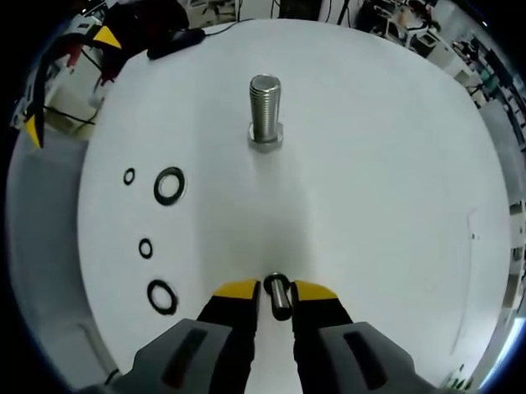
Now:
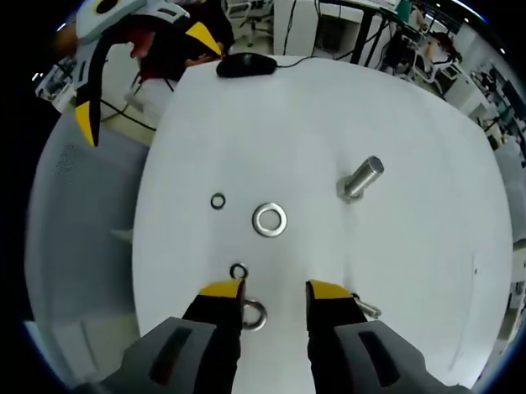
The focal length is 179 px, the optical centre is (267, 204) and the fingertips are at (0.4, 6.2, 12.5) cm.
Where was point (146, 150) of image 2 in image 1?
[86, 146]
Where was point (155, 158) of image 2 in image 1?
[92, 151]
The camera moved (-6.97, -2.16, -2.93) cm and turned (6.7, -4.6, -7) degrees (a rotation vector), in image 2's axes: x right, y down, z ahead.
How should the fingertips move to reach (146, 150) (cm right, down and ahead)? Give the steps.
Match in image 1: (86, 146)
Lens distortion: too large to triangulate
Depth by eye ≈ 22.1 cm
Right of the camera ≈ -18.7 cm
Down from the camera ≈ -8.3 cm
From the fingertips = (right, down, depth) − fingertips = (-18.7, -8.3, 22.1) − (0.4, 6.2, 12.5) = (-19.1, -14.5, 9.6) cm
Between the fingers? no
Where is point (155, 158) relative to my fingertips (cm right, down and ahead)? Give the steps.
Match in image 1: (92, 151)
Lens distortion: too large to triangulate
Depth by eye ≈ 21.2 cm
Right of the camera ≈ -16.0 cm
Down from the camera ≈ -6.6 cm
From the fingertips = (right, down, depth) − fingertips = (-16.0, -6.6, 21.2) − (0.4, 6.2, 12.5) = (-16.4, -12.8, 8.7) cm
Between the fingers? no
